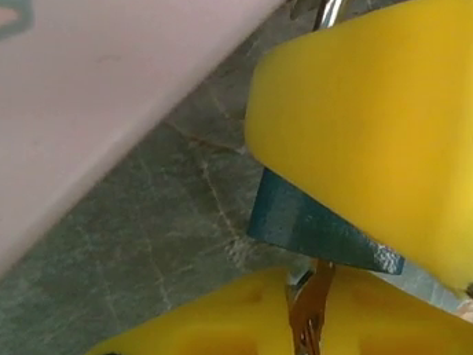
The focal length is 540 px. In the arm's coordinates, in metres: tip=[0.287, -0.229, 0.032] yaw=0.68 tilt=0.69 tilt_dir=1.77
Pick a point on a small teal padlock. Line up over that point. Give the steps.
Small teal padlock: at (311, 234)
Where the gripper would land: (272, 278)
Gap right in the image ≈ -0.004 m
Gap up in the image ≈ 0.012 m
Image right, in the arm's axes = (cos(yaw), sin(yaw)) = (cos(0.68), sin(0.68)) = (0.778, 0.629)
Image up, in the arm's axes = (-sin(yaw), cos(yaw)) = (-0.629, 0.778)
Move = gap right × image right + gap up × image up = -0.004 × (0.778, 0.629) + 0.012 × (-0.629, 0.778) = (-0.011, 0.007) m
New position = tip + move = (0.287, -0.229) + (-0.011, 0.007) = (0.276, -0.222) m
Length of the move = √((-0.011)² + 0.007²) = 0.013 m
Lined up before the move (within 0.02 m)? 0.013 < 0.02, so yes
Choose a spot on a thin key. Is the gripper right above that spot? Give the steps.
Thin key: at (305, 322)
Where the gripper would land: (272, 278)
Gap right in the image ≈ -0.004 m
Gap up in the image ≈ 0.000 m
Image right, in the arm's axes = (cos(yaw), sin(yaw)) = (cos(0.68), sin(0.68)) = (0.778, 0.629)
Image up, in the arm's axes = (-sin(yaw), cos(yaw)) = (-0.629, 0.778)
Move = gap right × image right + gap up × image up = -0.004 × (0.778, 0.629) + 0.000 × (-0.629, 0.778) = (-0.003, -0.003) m
New position = tip + move = (0.287, -0.229) + (-0.003, -0.003) = (0.284, -0.232) m
Length of the move = √((-0.003)² + (-0.003)²) = 0.004 m
Lined up (within 0.02 m)? 0.004 < 0.02, so yes
